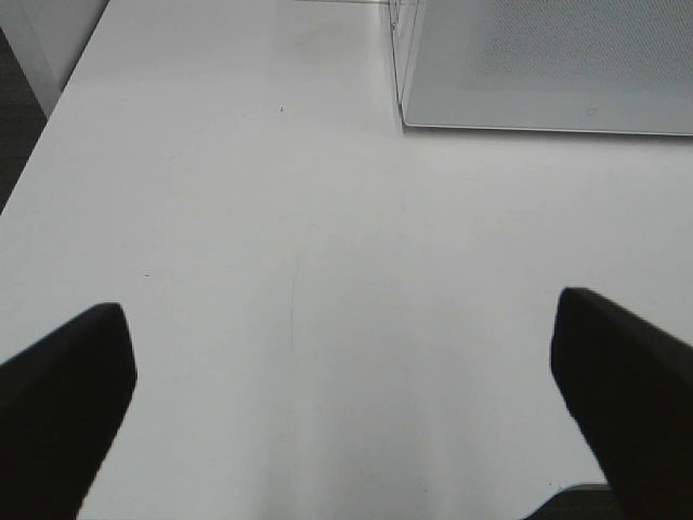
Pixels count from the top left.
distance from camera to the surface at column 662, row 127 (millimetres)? 535 mm.
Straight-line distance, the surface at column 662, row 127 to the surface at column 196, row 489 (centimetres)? 52.4 cm.
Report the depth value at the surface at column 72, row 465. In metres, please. 0.097 m.
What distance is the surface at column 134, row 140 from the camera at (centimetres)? 52.7 cm.
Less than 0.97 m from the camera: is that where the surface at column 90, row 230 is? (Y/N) Y.
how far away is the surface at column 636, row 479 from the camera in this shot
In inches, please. 3.8 in.
